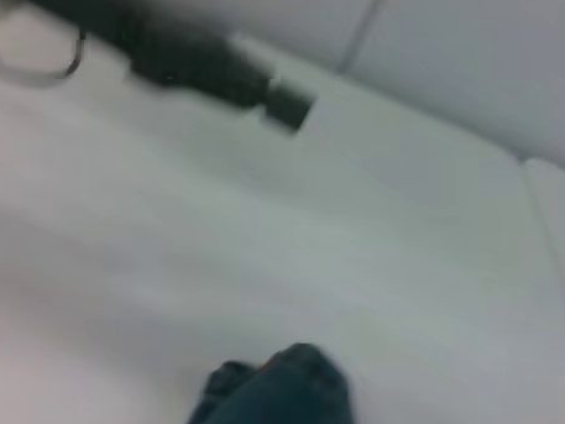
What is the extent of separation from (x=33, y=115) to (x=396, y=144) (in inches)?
11.74

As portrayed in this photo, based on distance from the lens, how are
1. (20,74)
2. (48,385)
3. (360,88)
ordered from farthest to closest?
(360,88) → (20,74) → (48,385)

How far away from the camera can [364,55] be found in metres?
0.69

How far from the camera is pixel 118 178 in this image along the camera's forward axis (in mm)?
471

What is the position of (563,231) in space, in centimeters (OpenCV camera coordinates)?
(24.5, 1.7, 64.2)

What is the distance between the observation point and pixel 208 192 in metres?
0.49

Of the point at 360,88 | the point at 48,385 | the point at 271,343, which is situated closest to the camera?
the point at 48,385

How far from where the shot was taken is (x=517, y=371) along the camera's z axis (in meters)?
0.48

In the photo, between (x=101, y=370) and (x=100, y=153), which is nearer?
(x=101, y=370)

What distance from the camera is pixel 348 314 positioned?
0.46 meters

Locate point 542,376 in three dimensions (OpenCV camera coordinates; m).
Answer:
(0.172, 0.109, 0.488)

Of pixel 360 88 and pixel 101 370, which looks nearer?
pixel 101 370

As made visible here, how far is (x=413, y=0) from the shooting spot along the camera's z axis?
0.65 metres

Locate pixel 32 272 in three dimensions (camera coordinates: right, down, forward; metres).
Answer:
(-0.127, 0.031, 0.393)

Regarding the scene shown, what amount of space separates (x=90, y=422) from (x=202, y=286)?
0.359 ft

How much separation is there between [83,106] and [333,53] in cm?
26.8

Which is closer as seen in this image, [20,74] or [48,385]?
[48,385]

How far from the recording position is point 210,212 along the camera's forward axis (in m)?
0.48

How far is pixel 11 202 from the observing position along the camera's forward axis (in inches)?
16.68

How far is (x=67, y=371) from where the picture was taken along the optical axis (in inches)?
14.10

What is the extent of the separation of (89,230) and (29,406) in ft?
0.39

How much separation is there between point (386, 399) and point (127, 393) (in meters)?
0.15

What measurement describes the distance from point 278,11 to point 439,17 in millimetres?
143
